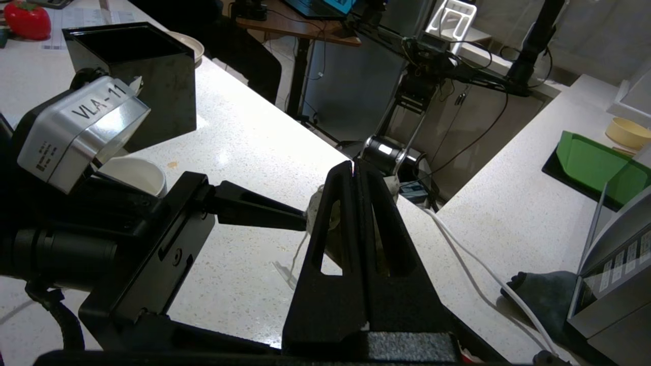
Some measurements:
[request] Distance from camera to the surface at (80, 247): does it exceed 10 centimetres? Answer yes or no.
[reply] yes
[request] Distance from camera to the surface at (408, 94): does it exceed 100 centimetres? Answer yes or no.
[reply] yes
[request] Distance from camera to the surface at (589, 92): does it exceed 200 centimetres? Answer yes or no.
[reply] no
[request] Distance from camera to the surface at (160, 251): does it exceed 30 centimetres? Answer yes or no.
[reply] no
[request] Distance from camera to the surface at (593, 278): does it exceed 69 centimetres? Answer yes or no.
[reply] no
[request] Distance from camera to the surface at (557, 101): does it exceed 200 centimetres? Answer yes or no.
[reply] no
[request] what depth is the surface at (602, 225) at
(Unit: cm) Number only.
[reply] 62.4
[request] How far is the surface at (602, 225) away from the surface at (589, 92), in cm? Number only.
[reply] 102.8
